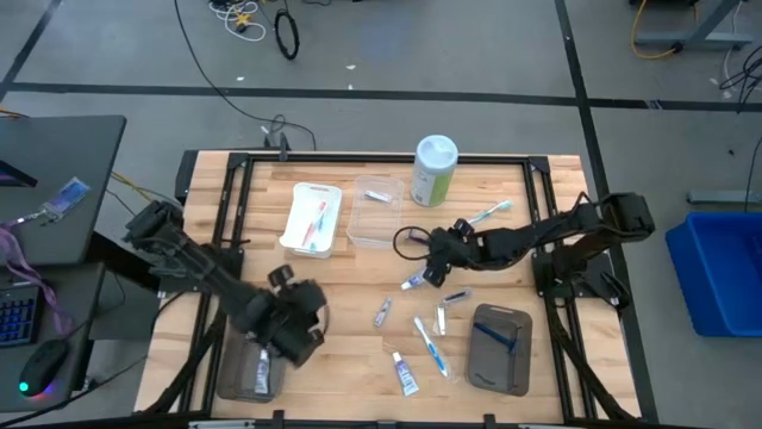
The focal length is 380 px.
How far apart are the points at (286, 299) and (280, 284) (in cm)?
6.3
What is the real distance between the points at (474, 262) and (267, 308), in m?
0.431
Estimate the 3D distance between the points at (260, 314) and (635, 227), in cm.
65.8
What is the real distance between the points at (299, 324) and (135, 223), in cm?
35.5
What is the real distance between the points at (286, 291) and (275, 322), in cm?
14.2
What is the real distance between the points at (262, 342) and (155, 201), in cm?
32.4
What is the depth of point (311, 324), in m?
0.772
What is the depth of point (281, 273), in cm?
78.5
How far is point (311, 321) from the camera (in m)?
0.773
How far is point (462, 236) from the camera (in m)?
0.961
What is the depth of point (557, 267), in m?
0.915
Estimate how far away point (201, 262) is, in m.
0.620
